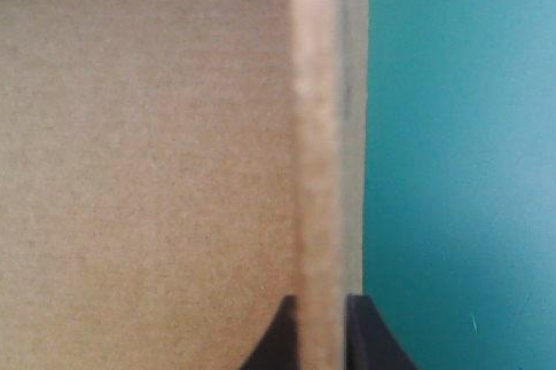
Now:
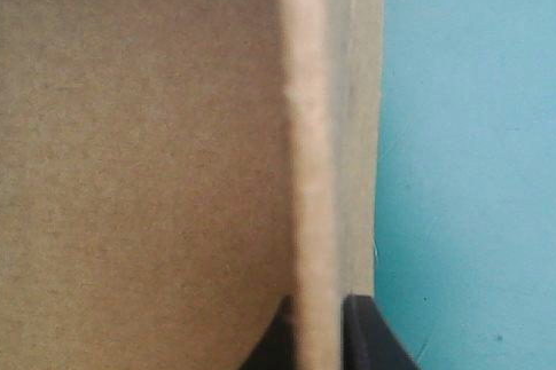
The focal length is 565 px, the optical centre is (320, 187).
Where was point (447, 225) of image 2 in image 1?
[529, 294]
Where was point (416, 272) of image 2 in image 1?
[502, 335]
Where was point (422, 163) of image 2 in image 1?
[504, 240]
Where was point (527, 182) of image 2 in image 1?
out of view
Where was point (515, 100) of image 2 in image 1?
out of view
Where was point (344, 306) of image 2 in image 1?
on the gripper
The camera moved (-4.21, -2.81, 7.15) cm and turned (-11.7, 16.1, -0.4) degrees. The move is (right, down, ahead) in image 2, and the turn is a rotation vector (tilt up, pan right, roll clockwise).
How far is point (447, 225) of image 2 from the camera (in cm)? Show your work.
In image 1: (529, 294)
Lens distortion: small
Without the rotation = (529, 294) rotated by (11.7, -16.1, 0.4) degrees = (359, 175)
Parallax in x = 359 - 447 = -88 px
Pixels from centre = 359 - 320 = 39 px
Depth = (focal length · move right - pixels from centre · move ahead) / parallax = (565 · (-4.21) - 39 · 7.15) / (-88) = (-2378.65 - 278.85) / (-88) = -2657.5 / (-88) = 30.2 cm
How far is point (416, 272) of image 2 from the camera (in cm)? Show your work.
In image 1: (502, 335)
Lens distortion: small
Without the rotation = (502, 335) rotated by (11.7, -16.1, 0.4) degrees = (333, 212)
Parallax in x = 333 - 416 = -83 px
Pixels from centre = 333 - 320 = 13 px
Depth = (focal length · move right - pixels from centre · move ahead) / parallax = (565 · (-4.21) - 13 · 7.15) / (-83) = (-2378.65 - 92.95) / (-83) = -2471.6 / (-83) = 29.8 cm
